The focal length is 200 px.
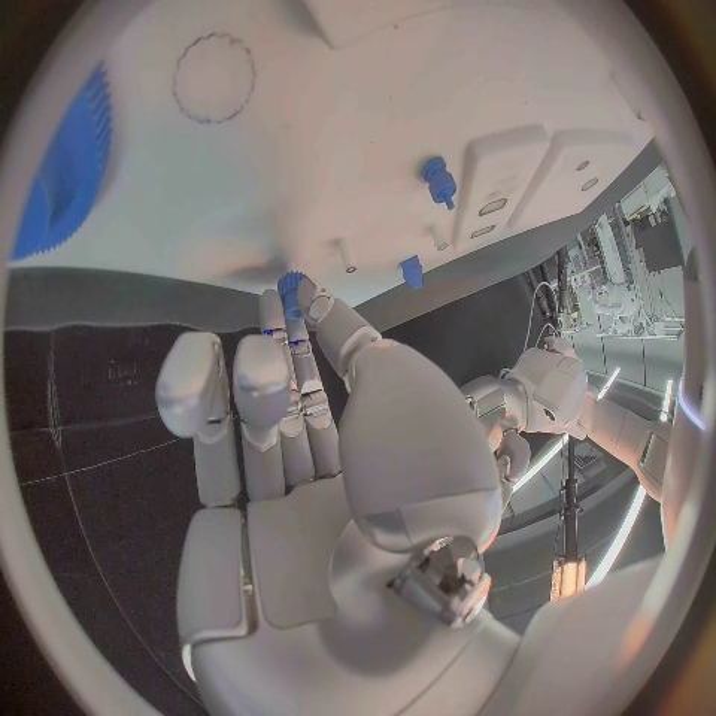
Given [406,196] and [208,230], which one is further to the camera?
[406,196]

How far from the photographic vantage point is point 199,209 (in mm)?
61

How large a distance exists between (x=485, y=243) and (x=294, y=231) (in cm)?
22.6

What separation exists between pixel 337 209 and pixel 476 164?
0.080 meters

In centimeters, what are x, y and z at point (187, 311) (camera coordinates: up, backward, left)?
(3.0, -12.6, 12.9)

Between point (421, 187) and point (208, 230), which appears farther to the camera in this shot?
point (421, 187)

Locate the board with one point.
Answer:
[373,90]

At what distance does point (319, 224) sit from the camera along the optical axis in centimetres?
10.6

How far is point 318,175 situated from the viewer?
0.244 feet

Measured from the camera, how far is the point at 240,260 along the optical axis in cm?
10.5

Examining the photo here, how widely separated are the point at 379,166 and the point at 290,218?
5.0cm

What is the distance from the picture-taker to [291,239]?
10.9cm

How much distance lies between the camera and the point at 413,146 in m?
0.071

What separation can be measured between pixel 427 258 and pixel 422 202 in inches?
3.88

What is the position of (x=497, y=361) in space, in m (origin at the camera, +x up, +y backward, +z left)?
(-0.010, -0.566, -0.484)

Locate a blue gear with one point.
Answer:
[67, 166]

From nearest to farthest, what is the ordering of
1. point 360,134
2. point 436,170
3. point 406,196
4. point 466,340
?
point 360,134 → point 436,170 → point 406,196 → point 466,340

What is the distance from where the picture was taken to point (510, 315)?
0.546 meters

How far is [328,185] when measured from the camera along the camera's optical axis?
8.2 centimetres
